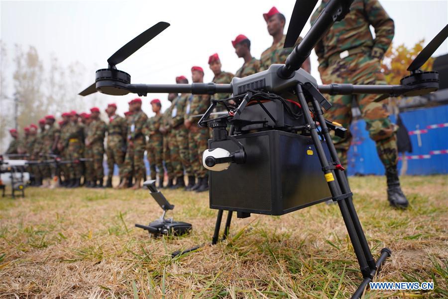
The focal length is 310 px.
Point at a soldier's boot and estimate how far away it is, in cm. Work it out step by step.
Pixel: (395, 190)
Endpoints: (389, 168), (400, 208)
Span in pixels = √((400 − 389)² + (208 − 168)²) = 41 px
True span ≈ 27.2 cm
Distance from the camera = focal length × true span ÷ span in pixels = 310 × 27.2 ÷ 41 = 205.7 cm
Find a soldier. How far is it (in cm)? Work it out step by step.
Pixel: (197, 132)
Endpoints: (195, 66), (199, 191)
Span in pixels = √((199 − 195)² + (191 − 66)²) = 125 px
True span ≈ 167.6 cm
Distance from the camera = focal length × true span ÷ span in pixels = 310 × 167.6 ÷ 125 = 415.6 cm
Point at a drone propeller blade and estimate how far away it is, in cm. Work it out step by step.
Pixel: (137, 43)
Endpoints: (108, 63), (166, 22)
Span in pixels = √((166 − 108)² + (63 − 22)²) = 71 px
True span ≈ 22.7 cm
Distance from the camera = focal length × true span ÷ span in pixels = 310 × 22.7 ÷ 71 = 99.1 cm
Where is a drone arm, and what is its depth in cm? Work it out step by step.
Pixel: (180, 88)
Endpoints: (126, 87), (231, 88)
Span in pixels = √((231 − 126)² + (88 − 87)²) = 105 px
True span ≈ 38.4 cm
Distance from the camera = focal length × true span ÷ span in pixels = 310 × 38.4 ÷ 105 = 113.4 cm
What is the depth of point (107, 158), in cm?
606.1
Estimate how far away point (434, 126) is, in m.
5.82
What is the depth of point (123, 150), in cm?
573.6
